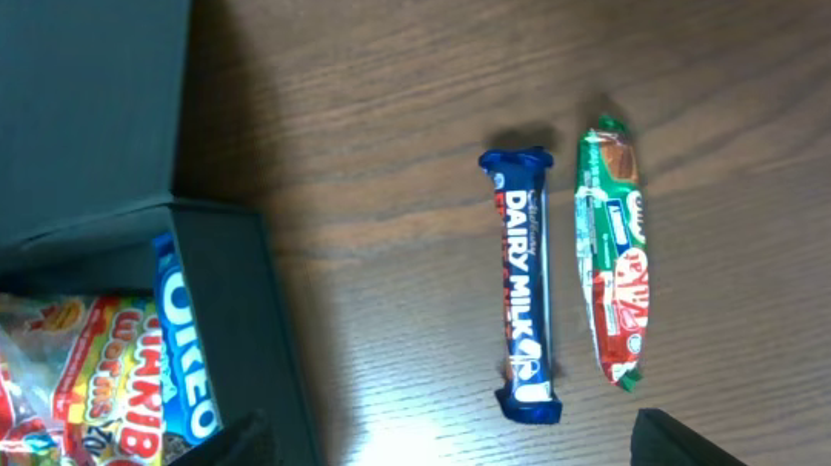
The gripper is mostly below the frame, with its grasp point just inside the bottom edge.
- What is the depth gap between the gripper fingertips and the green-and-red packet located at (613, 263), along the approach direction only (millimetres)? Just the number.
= 154
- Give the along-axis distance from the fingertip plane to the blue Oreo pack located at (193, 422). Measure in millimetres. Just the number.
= 114
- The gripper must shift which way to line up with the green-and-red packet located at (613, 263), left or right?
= right
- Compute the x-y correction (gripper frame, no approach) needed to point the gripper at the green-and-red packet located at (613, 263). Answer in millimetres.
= right: 81, then down: 30
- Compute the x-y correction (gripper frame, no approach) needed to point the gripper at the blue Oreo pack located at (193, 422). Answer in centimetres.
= left: 12.3, then down: 9.6
